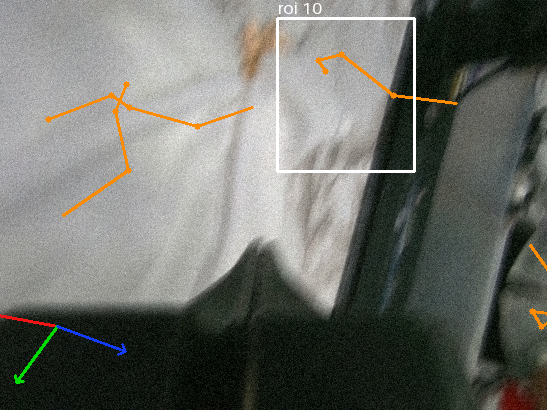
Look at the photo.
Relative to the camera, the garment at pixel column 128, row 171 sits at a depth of 169 millimeters.
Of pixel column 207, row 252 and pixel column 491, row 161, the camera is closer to pixel column 207, row 252.
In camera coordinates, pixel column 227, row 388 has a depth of 61 millimeters.
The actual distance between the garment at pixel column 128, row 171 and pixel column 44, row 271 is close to 60 millimeters.
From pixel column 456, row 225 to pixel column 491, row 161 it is 165 millimeters.
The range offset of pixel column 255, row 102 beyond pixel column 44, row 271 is 49 millimeters.
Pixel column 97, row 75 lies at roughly 155 millimeters from the camera.
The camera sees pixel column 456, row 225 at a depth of 518 millimeters.
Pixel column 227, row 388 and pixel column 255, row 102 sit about 171 millimeters from each other.
